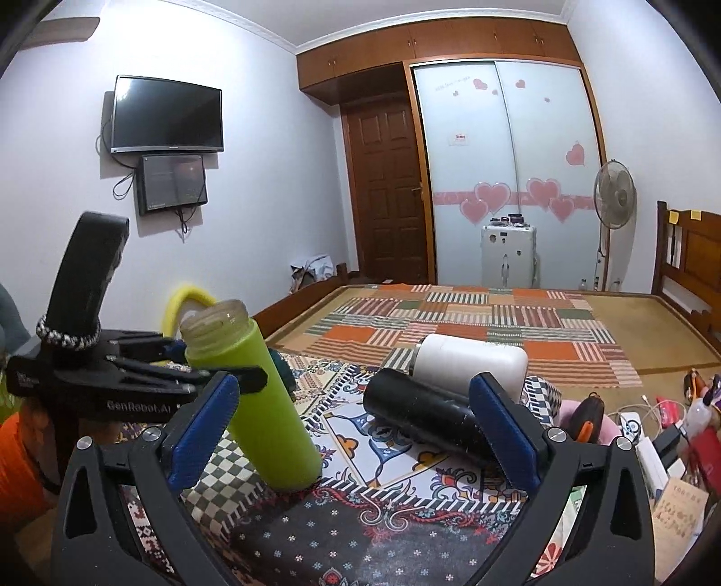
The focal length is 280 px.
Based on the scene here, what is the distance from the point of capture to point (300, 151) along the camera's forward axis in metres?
2.192

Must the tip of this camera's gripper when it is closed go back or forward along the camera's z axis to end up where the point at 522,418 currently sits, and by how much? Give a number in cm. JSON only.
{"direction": "back", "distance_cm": 5.4}

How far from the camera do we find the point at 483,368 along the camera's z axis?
27.2 centimetres

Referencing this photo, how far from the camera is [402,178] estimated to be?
8.626 ft

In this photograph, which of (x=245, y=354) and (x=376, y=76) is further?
(x=376, y=76)

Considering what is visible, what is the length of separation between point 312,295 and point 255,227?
812mm

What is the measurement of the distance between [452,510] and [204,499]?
0.786 feet

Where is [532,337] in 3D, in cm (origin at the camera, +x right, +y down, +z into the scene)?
(59.4, 12.6, 77.8)

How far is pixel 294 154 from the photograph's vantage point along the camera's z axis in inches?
83.17

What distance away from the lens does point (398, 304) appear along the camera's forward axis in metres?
1.230

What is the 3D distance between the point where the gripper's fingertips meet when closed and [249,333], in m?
0.084

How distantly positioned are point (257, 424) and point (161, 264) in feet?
4.394

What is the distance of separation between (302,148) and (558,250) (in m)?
2.319

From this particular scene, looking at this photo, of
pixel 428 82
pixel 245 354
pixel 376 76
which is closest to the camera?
pixel 245 354

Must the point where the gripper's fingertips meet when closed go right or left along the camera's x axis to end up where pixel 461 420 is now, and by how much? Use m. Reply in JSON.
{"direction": "right", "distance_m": 0.098}

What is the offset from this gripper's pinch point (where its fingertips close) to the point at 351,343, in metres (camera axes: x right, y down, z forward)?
(-0.005, 0.111, 0.804)

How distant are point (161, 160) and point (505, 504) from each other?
1.593 m

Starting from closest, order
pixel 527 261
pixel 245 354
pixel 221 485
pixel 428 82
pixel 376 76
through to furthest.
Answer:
pixel 245 354 → pixel 221 485 → pixel 527 261 → pixel 428 82 → pixel 376 76

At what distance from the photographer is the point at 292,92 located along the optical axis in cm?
196.2

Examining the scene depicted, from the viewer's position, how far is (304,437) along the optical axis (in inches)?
8.41

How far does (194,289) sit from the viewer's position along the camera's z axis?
1.316 meters

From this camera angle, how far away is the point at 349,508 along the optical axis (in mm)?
198

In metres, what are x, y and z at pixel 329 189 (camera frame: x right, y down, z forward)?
(-0.237, -1.120, 2.700)

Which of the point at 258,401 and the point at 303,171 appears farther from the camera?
the point at 303,171

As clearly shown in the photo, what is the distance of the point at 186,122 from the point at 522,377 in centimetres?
168.2

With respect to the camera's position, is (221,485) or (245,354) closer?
(245,354)

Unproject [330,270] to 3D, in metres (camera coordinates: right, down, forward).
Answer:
(-0.175, -0.230, 2.229)
